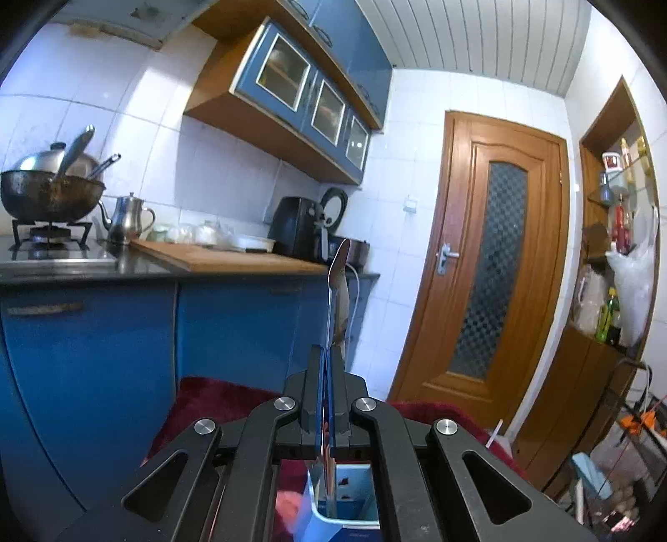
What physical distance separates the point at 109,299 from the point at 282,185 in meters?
1.19

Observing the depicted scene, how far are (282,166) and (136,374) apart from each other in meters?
1.25

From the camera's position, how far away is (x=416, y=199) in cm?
141.8

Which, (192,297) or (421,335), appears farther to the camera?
(421,335)

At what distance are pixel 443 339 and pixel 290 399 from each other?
147.0 cm

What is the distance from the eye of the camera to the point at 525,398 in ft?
3.61

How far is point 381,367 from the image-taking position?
1.55 meters

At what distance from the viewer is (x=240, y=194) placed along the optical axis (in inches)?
44.33

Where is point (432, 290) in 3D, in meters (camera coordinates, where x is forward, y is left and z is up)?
(1.381, -0.592, -0.031)

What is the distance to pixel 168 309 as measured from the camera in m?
0.44

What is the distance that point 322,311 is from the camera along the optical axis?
1.05 m

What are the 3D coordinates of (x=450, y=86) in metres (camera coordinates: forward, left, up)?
(1.227, -0.842, 1.366)

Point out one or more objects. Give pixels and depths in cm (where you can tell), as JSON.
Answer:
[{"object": "shiny steel spoon", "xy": [339, 267]}, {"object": "brown panelled wooden door", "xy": [496, 267], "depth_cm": 121.6}]

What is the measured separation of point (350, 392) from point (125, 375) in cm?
49.8

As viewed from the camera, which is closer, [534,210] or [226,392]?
[226,392]

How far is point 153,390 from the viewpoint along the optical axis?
42.2 cm

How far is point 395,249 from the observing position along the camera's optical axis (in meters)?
1.49

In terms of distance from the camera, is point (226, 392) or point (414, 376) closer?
point (226, 392)
